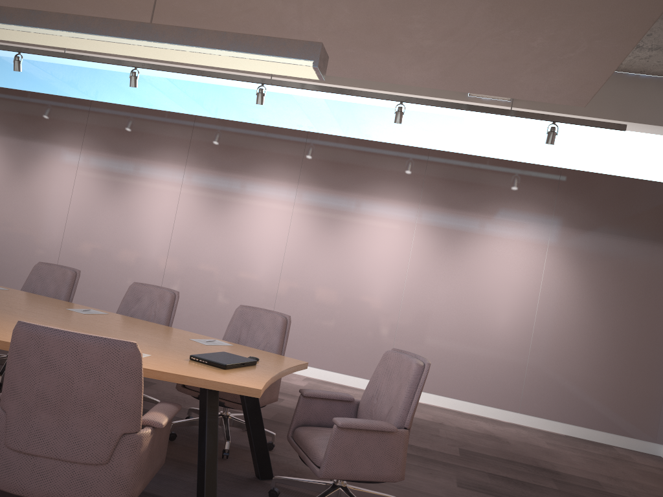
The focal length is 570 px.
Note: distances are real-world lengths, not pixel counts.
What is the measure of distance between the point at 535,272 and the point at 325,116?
10.9ft

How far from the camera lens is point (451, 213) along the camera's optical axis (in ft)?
22.8

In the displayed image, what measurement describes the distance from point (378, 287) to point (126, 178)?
3.69m

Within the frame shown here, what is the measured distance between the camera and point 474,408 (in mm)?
6745

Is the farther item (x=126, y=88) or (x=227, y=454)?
(x=126, y=88)

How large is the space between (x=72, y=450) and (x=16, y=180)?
707cm

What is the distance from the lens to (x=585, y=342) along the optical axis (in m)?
6.58

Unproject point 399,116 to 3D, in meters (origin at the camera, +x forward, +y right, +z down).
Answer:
(5.83, 0.69, -1.34)

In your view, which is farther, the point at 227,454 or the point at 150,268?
the point at 150,268

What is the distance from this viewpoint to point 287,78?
7445 millimetres

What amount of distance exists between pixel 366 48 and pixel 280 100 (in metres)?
3.46

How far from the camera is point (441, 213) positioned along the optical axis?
697cm

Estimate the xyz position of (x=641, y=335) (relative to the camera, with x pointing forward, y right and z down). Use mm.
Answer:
(6481, 3497, 983)

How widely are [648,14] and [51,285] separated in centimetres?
475

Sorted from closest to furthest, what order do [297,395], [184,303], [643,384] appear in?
[297,395], [643,384], [184,303]

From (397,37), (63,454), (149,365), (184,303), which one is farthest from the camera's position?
(184,303)

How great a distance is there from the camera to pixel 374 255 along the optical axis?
7074mm

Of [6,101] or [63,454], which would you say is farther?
[6,101]

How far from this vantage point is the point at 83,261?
7757 mm

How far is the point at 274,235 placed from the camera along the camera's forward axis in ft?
24.0

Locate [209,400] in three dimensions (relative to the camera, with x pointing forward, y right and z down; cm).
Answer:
(282, -60, 75)

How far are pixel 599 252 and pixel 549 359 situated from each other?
137 cm

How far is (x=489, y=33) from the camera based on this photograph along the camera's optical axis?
3836mm
